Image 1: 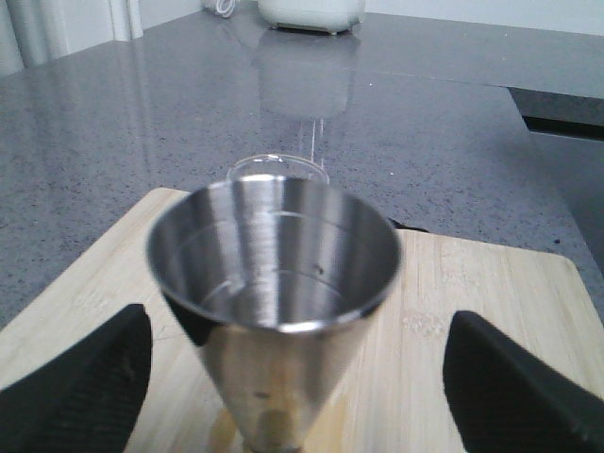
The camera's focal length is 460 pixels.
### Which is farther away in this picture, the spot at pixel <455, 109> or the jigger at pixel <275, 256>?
The farther one is the spot at pixel <455, 109>.

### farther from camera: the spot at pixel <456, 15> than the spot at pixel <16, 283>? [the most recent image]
yes

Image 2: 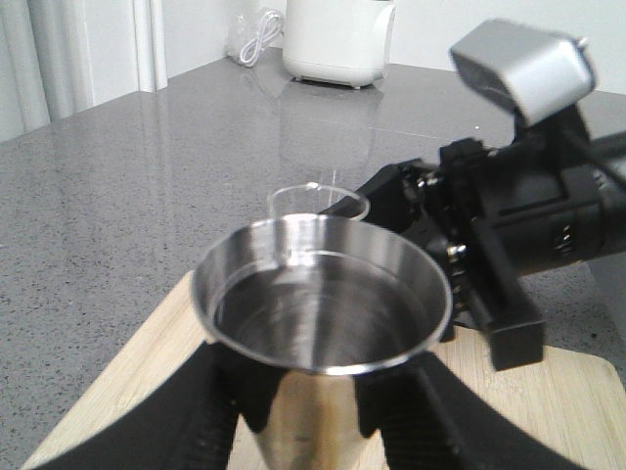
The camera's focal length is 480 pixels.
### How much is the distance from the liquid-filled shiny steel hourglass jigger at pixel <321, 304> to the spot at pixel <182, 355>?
approx 7.0 in

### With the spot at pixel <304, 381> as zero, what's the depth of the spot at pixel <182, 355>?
About 7.6 in further away.

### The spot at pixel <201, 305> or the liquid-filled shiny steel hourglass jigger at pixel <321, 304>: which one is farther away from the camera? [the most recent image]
The farther one is the liquid-filled shiny steel hourglass jigger at pixel <321, 304>.

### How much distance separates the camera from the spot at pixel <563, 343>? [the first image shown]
Somewhere near 9.0 in.

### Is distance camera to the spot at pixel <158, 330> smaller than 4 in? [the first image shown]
no

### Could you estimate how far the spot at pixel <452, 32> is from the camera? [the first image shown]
That's 41.3 in.

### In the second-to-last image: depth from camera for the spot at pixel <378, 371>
8.1 in or so.

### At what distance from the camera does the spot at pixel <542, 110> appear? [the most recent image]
About 7.3 in from the camera.

